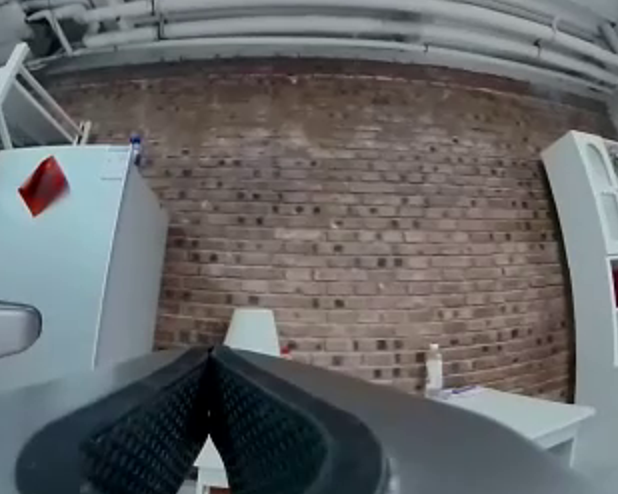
> What's the depth of the spot at 451,129 in this frame? (in feet)
Its depth is about 5.4 ft.
> How distant is the spot at 387,283 from the spot at 187,151? (in feet)
I'd say 3.7 ft.
> Give me the depth of the spot at 187,309. (in feet)
About 3.9 ft.
> Is the spot at 223,235 farther from the camera than the spot at 15,151?
yes
> the camera and the spot at 387,283 more than 10 ft apart?
no
